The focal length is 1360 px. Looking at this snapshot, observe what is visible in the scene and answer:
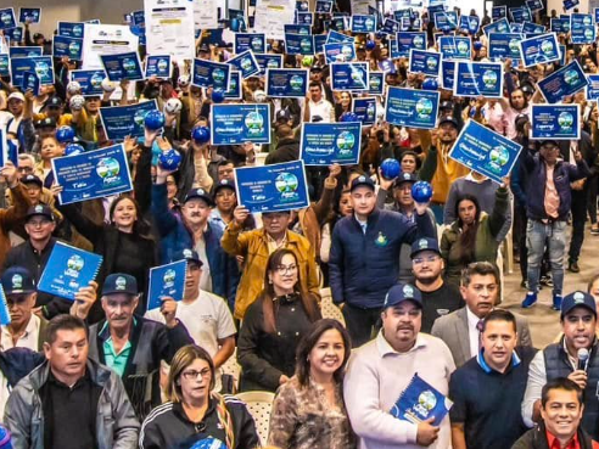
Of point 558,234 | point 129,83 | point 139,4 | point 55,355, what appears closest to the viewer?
point 55,355

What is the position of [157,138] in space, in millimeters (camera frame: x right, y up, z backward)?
(-1117, 687, -11084)

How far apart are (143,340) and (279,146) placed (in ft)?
20.8

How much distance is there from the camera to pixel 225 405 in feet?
20.9

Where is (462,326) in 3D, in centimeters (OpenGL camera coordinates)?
(84, -53, -697)

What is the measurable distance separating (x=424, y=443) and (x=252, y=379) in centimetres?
188

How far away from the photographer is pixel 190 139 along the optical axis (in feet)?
47.1

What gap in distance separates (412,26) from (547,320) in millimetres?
17271

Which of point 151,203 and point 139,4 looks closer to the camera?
point 151,203

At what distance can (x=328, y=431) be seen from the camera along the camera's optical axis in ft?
20.5

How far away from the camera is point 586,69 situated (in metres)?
22.3

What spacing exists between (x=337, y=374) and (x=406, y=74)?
519 inches

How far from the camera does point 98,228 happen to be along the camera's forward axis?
367 inches

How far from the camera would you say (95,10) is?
38.0 m

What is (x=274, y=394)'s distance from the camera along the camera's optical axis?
23.0ft

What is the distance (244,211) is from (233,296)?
23.7 inches

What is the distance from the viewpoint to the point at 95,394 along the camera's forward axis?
6192 mm

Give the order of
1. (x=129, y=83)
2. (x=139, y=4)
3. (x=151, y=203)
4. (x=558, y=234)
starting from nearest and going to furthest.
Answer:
(x=151, y=203), (x=558, y=234), (x=129, y=83), (x=139, y=4)

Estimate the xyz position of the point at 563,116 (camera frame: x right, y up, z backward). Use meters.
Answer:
(2.37, 0.98, -12.14)

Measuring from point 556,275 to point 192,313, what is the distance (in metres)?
4.73

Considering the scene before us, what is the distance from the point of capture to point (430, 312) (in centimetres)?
855

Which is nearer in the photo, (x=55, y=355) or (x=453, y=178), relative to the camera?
(x=55, y=355)
